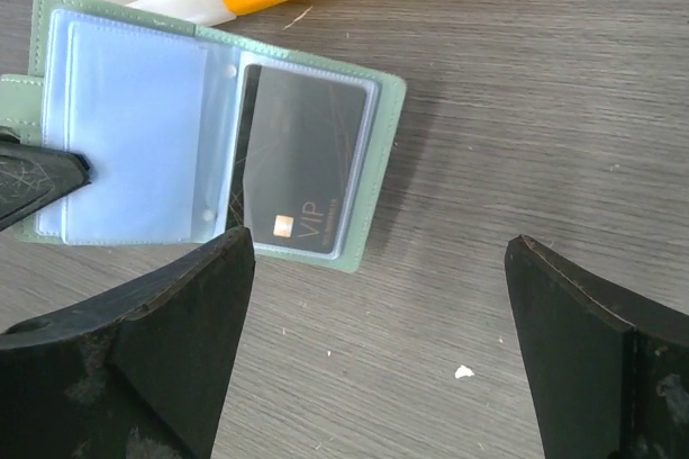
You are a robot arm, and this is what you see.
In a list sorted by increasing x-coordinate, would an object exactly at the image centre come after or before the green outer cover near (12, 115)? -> after
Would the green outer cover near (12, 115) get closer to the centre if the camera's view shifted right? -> no
